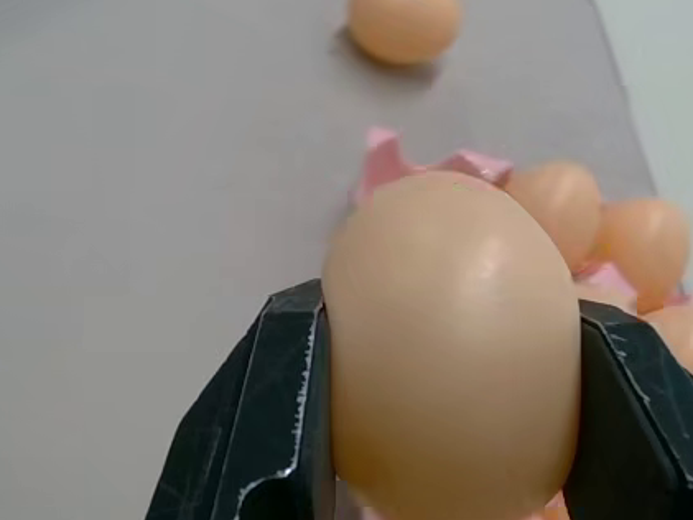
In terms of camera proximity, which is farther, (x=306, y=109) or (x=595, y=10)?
(x=595, y=10)

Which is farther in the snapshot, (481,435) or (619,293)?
(619,293)

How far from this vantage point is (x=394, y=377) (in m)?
0.078

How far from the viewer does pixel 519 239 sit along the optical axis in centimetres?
8.7

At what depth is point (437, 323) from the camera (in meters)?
0.078

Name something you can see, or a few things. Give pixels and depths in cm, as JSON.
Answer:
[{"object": "egg", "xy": [450, 352], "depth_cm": 7.7}]

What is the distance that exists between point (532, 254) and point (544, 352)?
0.014 metres

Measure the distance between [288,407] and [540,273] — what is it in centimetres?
3.8

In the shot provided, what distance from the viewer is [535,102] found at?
12.82 inches

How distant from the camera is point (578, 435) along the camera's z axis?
80 millimetres

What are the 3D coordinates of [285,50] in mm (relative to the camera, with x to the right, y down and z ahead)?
(-25, -88, 275)

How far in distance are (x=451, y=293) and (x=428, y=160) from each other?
20.1 centimetres

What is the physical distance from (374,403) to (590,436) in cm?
2.7

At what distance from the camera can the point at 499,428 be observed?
7.6 centimetres

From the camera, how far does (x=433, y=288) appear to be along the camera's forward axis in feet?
0.264

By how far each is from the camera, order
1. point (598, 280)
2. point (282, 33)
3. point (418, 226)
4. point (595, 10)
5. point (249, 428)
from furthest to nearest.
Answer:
point (595, 10), point (282, 33), point (598, 280), point (418, 226), point (249, 428)

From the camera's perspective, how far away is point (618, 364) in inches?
2.86

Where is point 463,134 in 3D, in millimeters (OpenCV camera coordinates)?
(53, -57, 290)
